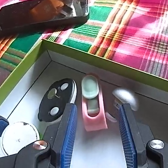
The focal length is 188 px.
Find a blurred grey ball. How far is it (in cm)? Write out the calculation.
Pixel: (125, 95)
Opposite edges: (112, 94), (138, 102)
Size in the image = √((138 − 112)² + (102 − 94)²) = 27 px
True size ≈ 2.2 cm
Depth = focal length × true size / size in the image = 188 × 2.2 / 27 = 15.3 cm
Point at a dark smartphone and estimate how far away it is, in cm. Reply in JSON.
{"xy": [41, 13], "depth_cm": 26.0}
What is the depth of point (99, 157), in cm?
14.2
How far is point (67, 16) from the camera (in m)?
0.246
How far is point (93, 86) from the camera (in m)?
0.159
